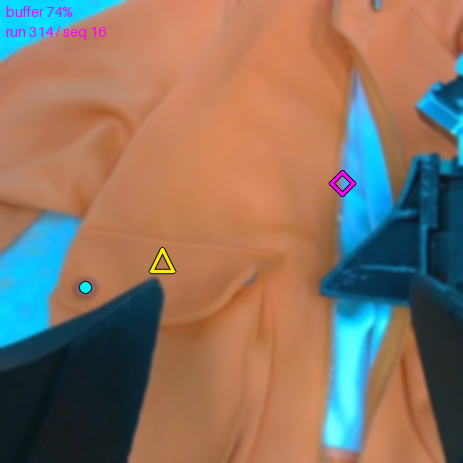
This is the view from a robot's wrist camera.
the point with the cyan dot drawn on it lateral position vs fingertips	left: 145 mm
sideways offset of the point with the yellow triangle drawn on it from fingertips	left: 99 mm
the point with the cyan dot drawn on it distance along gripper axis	78 mm
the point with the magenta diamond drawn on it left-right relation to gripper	right
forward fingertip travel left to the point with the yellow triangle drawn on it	112 mm
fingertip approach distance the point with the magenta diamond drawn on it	195 mm
